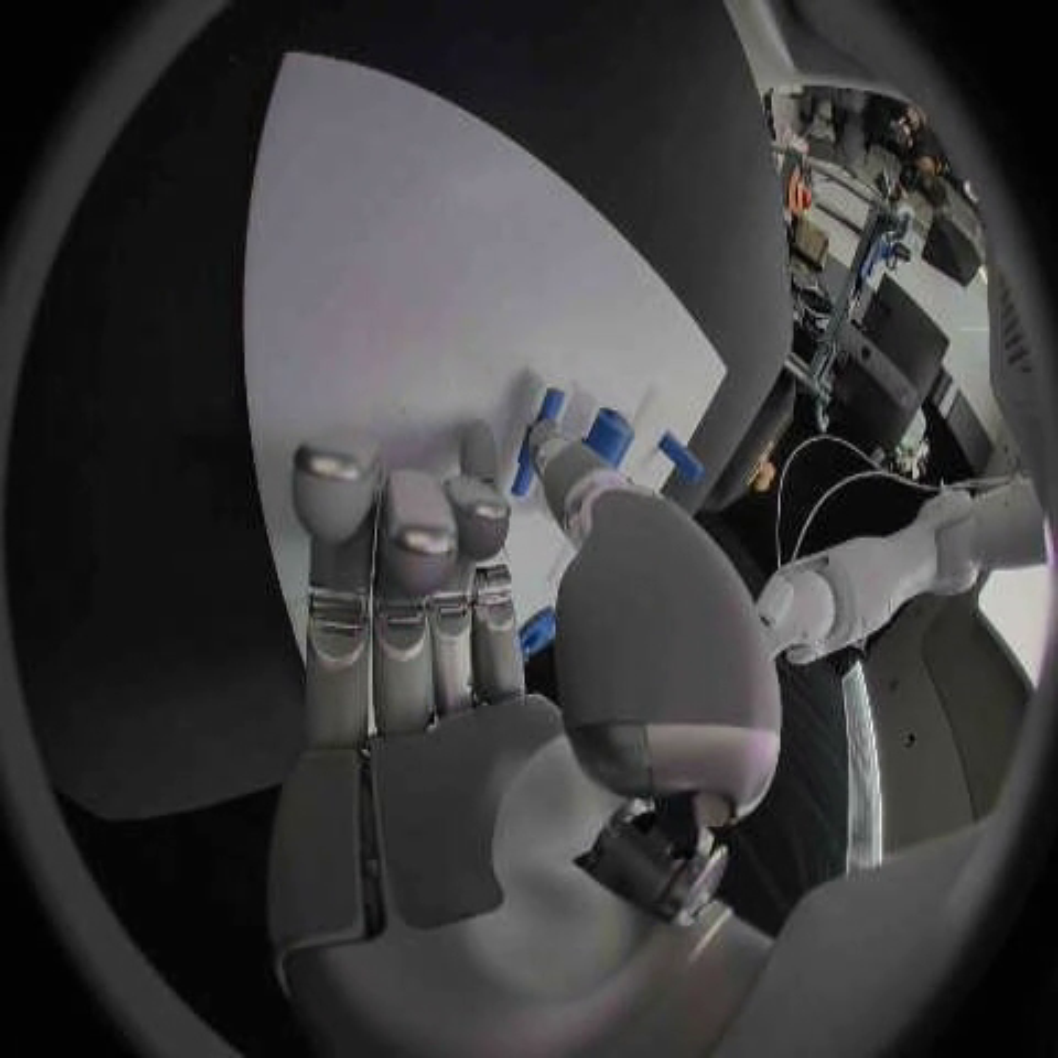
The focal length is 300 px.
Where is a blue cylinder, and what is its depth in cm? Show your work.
Pixel: (611, 435)
Opposite edges: (591, 426), (629, 445)
Size in the image = √((629 − 591)² + (445 − 426)²) = 42 px
Physical size ≈ 2.3 cm
Distance = focal length × physical size / size in the image = 300 × 2.3 / 42 = 16.4 cm
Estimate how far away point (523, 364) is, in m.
0.127
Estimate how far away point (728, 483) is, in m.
1.190
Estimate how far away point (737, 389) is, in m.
0.331
